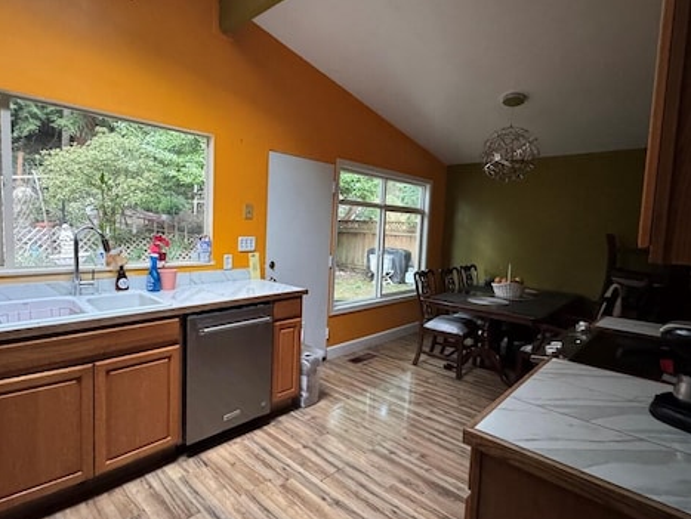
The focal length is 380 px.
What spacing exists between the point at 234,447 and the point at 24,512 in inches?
37.9

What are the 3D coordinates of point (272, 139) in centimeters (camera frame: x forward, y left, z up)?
(303, 58, 96)

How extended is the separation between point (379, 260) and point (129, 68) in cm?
302

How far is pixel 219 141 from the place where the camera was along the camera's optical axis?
2679 millimetres

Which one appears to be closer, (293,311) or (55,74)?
(55,74)

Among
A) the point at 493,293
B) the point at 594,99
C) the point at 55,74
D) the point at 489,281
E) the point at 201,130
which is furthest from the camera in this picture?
the point at 489,281

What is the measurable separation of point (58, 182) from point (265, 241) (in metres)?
1.41

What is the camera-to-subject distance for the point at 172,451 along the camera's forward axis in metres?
2.09

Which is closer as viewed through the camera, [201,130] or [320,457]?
[320,457]

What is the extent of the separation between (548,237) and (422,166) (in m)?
1.70

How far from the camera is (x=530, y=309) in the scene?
3.28 metres

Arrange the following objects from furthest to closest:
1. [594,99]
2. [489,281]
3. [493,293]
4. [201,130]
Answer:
1. [489,281]
2. [493,293]
3. [594,99]
4. [201,130]

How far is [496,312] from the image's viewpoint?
316 cm

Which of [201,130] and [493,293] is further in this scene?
[493,293]

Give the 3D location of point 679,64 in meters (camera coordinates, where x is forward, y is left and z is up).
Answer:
(0.69, -0.57, 0.34)

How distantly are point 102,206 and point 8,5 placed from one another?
40.7 inches

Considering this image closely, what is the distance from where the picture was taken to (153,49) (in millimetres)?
2284

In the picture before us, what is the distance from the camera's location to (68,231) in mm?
2105

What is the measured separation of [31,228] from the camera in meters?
1.97

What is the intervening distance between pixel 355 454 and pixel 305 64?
2987 mm

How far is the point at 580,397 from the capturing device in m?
1.17

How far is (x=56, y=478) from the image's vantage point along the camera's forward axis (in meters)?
1.61

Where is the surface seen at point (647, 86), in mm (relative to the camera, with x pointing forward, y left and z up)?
(3091, -2345, 1350)
